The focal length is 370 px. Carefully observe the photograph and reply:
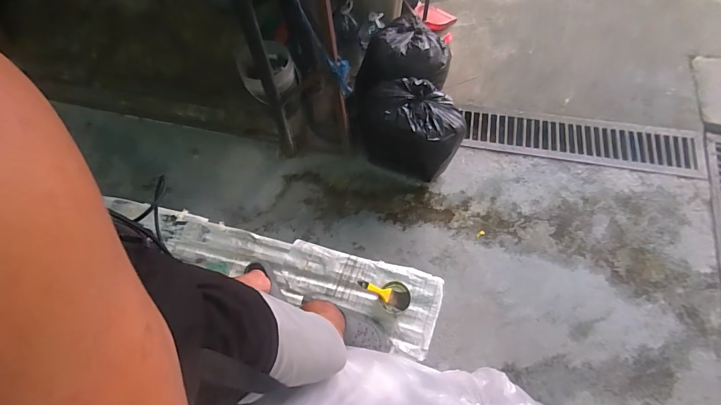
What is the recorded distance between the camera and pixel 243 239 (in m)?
1.31

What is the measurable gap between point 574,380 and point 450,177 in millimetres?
1130

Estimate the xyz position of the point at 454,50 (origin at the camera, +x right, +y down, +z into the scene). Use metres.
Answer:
(0.637, -1.032, 2.479)

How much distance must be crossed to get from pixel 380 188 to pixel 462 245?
1.777ft

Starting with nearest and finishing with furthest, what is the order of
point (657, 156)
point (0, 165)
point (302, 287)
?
point (0, 165)
point (302, 287)
point (657, 156)

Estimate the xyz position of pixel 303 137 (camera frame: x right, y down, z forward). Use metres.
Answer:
(-0.348, -0.396, 2.221)

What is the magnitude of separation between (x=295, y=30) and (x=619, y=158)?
1.99m

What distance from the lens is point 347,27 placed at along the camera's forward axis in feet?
7.22

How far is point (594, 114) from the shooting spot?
2.20 metres

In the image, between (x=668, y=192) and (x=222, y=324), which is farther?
(x=668, y=192)

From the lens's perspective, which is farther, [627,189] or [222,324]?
[627,189]

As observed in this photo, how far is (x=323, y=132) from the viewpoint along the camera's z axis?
2149 millimetres

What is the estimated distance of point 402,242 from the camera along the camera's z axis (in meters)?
1.98

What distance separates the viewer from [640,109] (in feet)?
7.24

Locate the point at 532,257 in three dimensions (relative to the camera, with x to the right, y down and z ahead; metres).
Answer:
(0.896, 0.287, 1.906)

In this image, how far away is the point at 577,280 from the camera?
1843 mm

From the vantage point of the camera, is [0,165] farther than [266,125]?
No

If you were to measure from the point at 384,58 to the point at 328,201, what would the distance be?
838 mm

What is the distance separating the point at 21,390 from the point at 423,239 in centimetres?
193.1

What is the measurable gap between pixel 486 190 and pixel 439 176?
0.27 m

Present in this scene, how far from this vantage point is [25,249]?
107 mm

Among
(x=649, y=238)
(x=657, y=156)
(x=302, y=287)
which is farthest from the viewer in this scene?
(x=657, y=156)

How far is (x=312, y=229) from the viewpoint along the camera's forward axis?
79.84 inches
